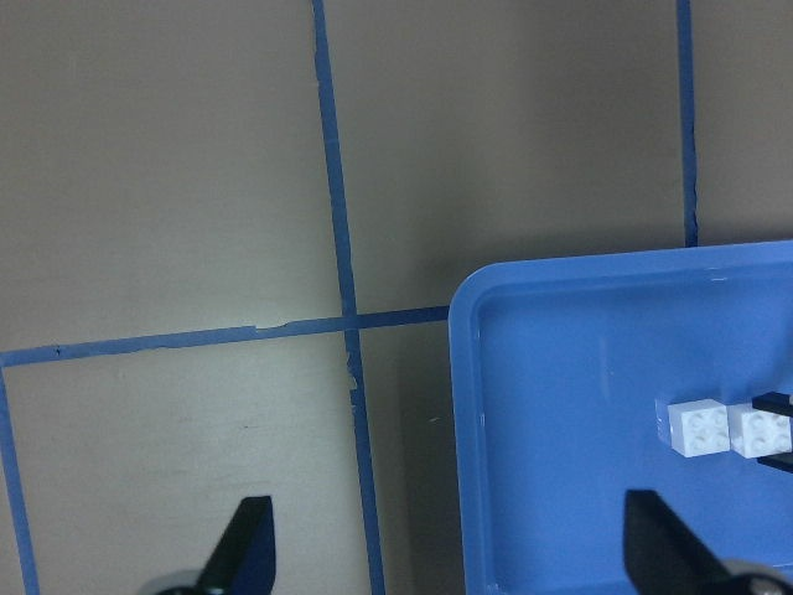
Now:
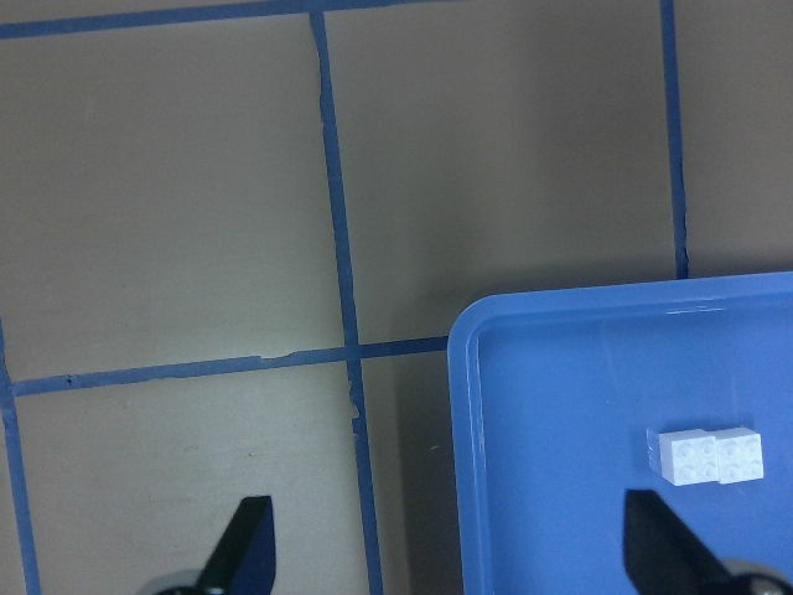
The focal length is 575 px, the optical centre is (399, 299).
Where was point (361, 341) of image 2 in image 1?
[359, 311]
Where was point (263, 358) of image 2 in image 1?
[258, 328]
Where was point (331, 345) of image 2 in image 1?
[328, 315]
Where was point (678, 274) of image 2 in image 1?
[687, 242]
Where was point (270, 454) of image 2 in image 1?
[266, 426]
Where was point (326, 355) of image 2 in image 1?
[323, 325]
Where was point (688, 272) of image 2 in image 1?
[697, 240]
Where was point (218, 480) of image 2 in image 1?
[214, 452]
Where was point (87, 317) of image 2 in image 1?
[75, 286]
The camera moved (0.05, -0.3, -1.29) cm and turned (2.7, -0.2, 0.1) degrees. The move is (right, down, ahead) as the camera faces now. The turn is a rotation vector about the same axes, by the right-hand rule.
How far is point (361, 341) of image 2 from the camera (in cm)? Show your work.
Same point in image 1: (359, 311)
Lens distortion: small
With the camera's turn undone = (359, 311) rotated by (-2.7, 0.2, -0.1) degrees = (361, 338)
Shift in y = 338 - 341 = -3 px, too small to triangulate
Depth by eye ~ 40.3 cm
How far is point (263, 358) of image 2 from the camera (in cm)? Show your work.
Same point in image 1: (258, 328)
Lens distortion: small
With the camera's turn undone = (258, 328) rotated by (-2.7, 0.2, -0.1) degrees = (260, 355)
Shift in x = 260 - 263 = -3 px, too small to triangulate
Depth by eye ~ 40.0 cm
